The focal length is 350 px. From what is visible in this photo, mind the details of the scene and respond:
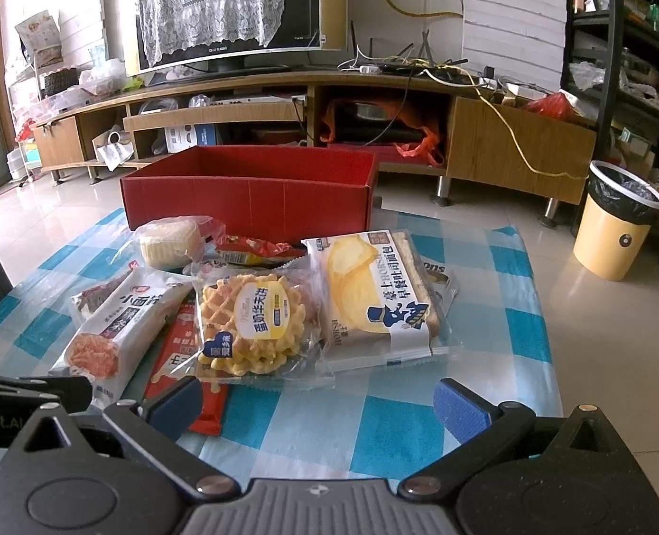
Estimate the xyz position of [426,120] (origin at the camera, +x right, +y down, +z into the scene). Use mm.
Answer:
(302, -463, 1013)

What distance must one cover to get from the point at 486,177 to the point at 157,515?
3.433ft

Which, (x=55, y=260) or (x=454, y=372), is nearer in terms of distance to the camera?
(x=454, y=372)

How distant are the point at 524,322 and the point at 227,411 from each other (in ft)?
0.843

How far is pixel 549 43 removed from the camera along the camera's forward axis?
0.912 metres

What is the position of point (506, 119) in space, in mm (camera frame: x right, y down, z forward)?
(471, -404, 803)

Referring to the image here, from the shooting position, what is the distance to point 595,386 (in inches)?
20.41

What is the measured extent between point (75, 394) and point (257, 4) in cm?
126.7

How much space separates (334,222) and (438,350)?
16.1 cm

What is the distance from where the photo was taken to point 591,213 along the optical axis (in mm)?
791

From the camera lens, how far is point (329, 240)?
313mm

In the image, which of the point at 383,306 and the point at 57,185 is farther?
the point at 57,185

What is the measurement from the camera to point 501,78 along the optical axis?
945 millimetres

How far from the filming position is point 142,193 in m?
0.360

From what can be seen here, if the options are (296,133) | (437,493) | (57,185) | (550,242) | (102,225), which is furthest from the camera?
(57,185)

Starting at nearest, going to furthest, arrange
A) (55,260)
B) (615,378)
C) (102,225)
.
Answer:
(55,260) < (102,225) < (615,378)

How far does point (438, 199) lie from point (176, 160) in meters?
0.838

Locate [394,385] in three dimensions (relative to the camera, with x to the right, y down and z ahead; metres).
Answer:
(0.046, 0.082, 0.234)

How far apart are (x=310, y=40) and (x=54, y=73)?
4.598 feet

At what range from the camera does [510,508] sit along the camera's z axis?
42 mm

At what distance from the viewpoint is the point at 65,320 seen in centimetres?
27.1

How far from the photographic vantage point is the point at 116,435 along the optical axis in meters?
0.066

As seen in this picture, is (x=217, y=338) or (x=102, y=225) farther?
(x=102, y=225)
